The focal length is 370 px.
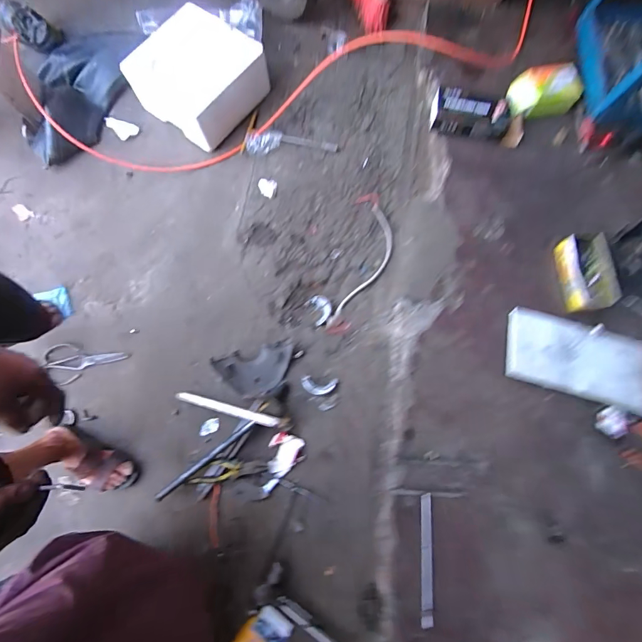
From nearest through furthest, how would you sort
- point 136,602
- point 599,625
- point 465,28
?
point 136,602
point 599,625
point 465,28

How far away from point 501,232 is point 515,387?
431 millimetres

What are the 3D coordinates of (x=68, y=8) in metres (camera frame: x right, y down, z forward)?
(-0.913, -1.130, 1.335)

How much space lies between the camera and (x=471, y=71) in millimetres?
1173

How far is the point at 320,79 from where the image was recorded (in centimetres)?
115.2

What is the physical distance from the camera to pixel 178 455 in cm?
92.4

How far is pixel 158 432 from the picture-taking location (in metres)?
0.926

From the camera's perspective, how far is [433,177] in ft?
3.509

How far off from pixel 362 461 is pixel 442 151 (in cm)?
88.5

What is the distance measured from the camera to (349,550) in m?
0.838

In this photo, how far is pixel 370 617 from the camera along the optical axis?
0.795 metres

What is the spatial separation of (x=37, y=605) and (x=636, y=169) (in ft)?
5.397

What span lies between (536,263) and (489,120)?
428mm

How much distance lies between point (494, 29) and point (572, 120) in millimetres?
409

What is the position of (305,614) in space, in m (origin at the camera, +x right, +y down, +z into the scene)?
(-0.034, 0.628, 0.791)

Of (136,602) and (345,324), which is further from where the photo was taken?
(345,324)

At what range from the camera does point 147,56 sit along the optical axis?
113.4 cm

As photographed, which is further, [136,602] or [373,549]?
[373,549]

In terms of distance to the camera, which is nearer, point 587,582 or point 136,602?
point 136,602

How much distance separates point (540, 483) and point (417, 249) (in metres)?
0.655

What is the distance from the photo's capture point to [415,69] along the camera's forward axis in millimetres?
1120

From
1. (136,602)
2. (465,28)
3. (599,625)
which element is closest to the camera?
(136,602)

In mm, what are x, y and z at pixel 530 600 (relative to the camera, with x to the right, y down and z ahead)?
(460, 616, 812)
